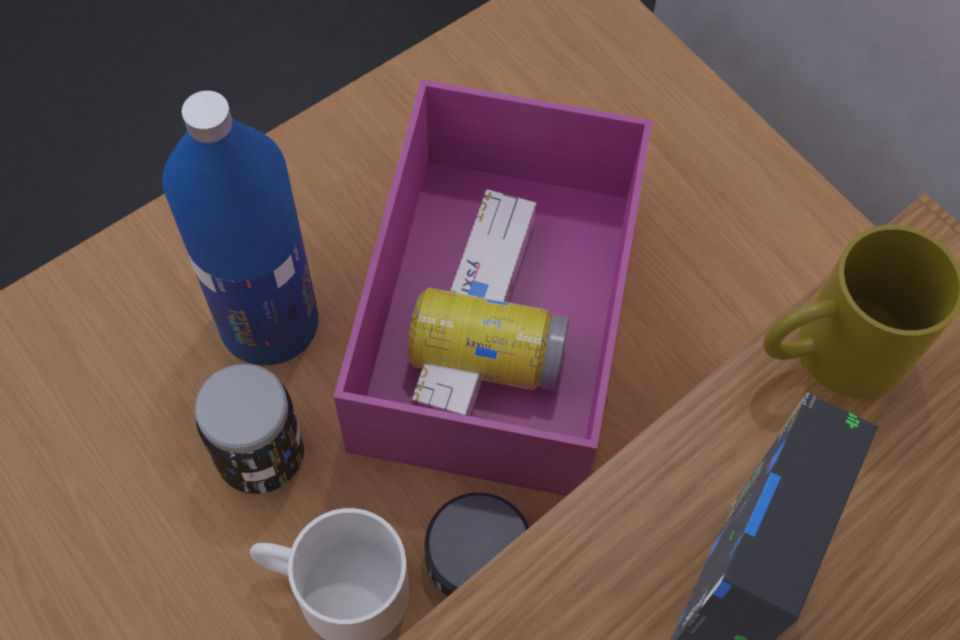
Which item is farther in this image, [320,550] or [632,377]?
[632,377]

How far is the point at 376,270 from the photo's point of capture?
3.207ft

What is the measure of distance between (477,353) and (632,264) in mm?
194

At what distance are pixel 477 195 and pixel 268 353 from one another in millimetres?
248

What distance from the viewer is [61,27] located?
6.908 ft

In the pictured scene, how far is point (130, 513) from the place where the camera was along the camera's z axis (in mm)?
1006

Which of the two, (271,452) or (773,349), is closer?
(773,349)

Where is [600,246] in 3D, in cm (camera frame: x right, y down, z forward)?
(10.9, -6.7, 112.2)

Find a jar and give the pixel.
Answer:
(488,339)

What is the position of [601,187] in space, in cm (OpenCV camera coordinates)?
(11.2, -12.2, 113.8)

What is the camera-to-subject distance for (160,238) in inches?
44.08

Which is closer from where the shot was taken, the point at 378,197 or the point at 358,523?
the point at 358,523

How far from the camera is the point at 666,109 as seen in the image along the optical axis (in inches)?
47.02

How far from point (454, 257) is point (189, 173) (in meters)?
0.329

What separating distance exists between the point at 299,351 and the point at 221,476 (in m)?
0.129

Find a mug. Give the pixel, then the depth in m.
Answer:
[344,574], 0.983 m

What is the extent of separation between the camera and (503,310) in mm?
1018

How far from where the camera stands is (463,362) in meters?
1.015

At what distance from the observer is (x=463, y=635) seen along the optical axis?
68.6cm
